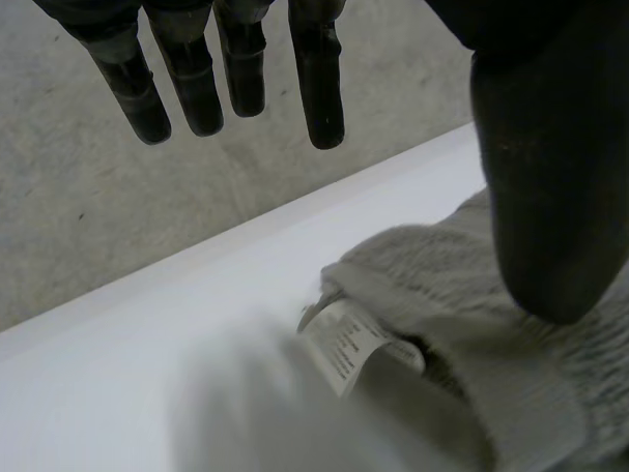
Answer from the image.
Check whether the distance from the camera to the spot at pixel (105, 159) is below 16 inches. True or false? false
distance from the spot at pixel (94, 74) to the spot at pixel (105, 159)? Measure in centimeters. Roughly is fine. Approximately 11 centimeters.
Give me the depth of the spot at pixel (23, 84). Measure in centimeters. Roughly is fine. 51 centimeters, roughly.
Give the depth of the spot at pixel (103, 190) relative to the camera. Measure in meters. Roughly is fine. Its depth is about 0.56 meters.
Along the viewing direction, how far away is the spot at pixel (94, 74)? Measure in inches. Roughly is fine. Maybe 21 inches.
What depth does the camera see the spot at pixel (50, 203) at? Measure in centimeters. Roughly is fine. About 54 centimeters from the camera.
